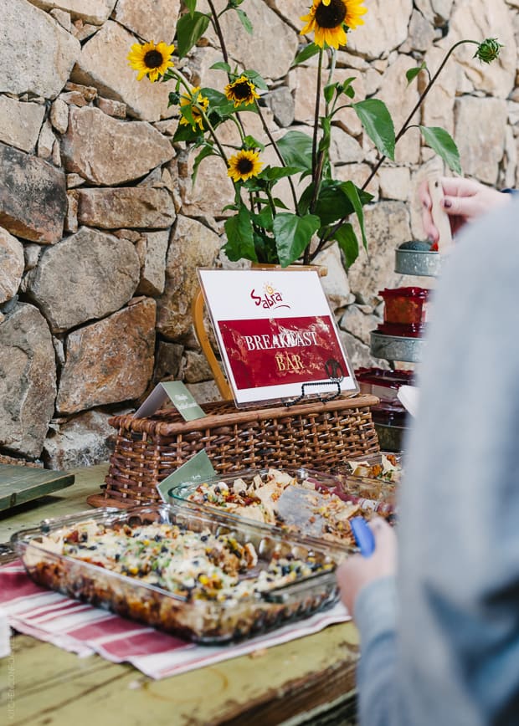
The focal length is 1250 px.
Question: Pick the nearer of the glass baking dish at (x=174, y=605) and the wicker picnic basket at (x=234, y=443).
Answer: glass baking dish

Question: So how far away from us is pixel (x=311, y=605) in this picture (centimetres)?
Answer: 138.2

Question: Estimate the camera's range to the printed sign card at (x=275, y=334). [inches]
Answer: 74.7

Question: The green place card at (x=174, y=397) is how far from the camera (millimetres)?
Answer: 1760

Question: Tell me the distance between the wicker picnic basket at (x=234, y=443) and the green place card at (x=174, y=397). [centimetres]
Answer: 11.3

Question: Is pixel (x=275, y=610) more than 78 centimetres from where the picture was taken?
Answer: yes

